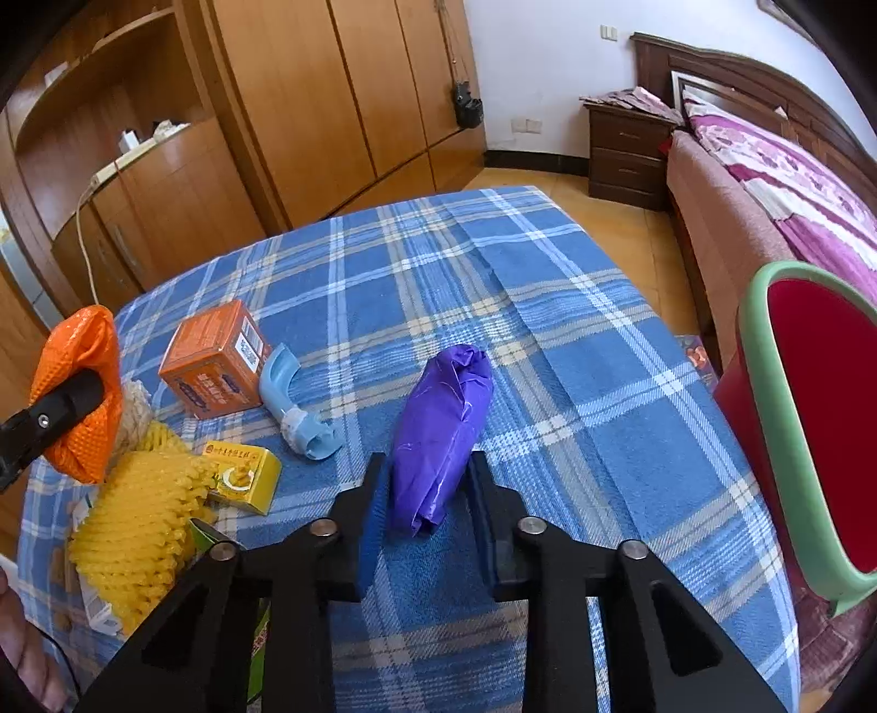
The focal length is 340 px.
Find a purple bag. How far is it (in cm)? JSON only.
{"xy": [443, 417], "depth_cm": 11.8}
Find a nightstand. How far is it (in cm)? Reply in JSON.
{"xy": [628, 167], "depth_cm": 119.1}
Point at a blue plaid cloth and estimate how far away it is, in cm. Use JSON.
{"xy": [613, 441], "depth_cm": 12.4}
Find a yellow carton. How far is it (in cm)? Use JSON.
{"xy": [248, 484], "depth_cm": 12.0}
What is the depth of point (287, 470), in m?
0.14
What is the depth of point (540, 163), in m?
1.67
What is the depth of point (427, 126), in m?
1.12
